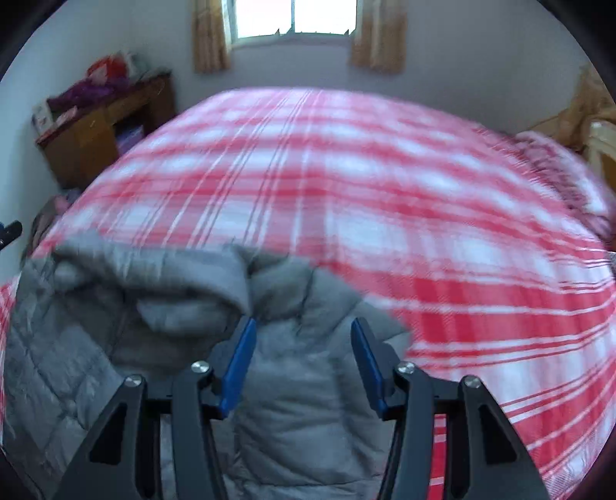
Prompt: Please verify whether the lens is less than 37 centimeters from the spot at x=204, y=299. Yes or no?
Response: yes

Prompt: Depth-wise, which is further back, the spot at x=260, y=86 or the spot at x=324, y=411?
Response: the spot at x=260, y=86

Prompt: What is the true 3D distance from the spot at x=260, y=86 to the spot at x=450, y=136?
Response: approx. 151.5 centimeters

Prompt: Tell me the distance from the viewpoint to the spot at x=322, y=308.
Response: approx. 17.6 centimeters

